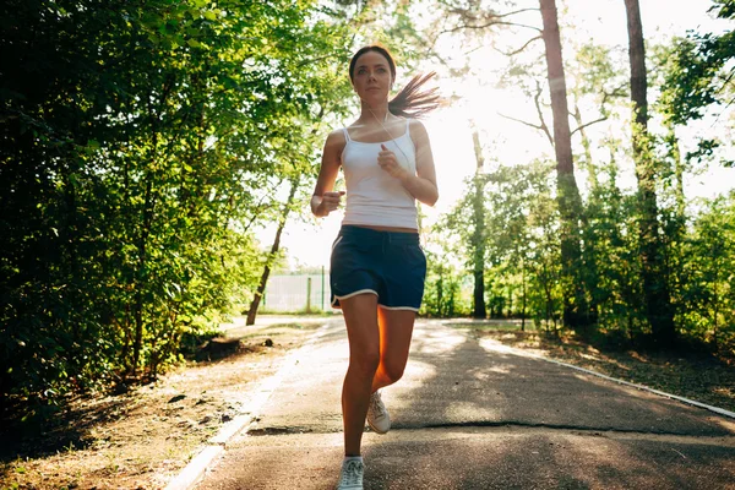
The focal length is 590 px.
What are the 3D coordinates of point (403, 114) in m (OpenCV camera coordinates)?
(0.25, -0.88, 3.98)

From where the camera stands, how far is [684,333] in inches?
420

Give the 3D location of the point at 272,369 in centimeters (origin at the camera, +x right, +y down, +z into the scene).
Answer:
(-131, 172, 812)

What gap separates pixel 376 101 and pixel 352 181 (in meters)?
0.56

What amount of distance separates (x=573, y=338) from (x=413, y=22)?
34.1 ft

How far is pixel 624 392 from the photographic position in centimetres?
619

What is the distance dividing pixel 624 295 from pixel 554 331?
3.56m

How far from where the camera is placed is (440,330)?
16.0 m

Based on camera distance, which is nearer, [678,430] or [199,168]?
[678,430]

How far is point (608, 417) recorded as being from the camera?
4879mm

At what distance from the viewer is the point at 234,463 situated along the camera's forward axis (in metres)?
3.59

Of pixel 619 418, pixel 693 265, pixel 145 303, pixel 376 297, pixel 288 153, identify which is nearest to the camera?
pixel 376 297

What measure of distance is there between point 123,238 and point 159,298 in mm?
729

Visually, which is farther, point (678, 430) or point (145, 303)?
point (145, 303)

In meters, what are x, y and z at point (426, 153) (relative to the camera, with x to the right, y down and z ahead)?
(0.35, -0.54, 3.48)

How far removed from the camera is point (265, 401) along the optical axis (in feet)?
18.2

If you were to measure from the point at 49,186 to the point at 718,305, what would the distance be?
32.9ft

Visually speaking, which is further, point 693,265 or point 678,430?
point 693,265

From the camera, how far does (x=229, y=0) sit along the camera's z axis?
5617 millimetres

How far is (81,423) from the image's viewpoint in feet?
16.9

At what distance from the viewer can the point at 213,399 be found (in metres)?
5.77

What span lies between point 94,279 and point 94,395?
2027mm

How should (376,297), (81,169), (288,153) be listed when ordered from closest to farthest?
(376,297) < (81,169) < (288,153)
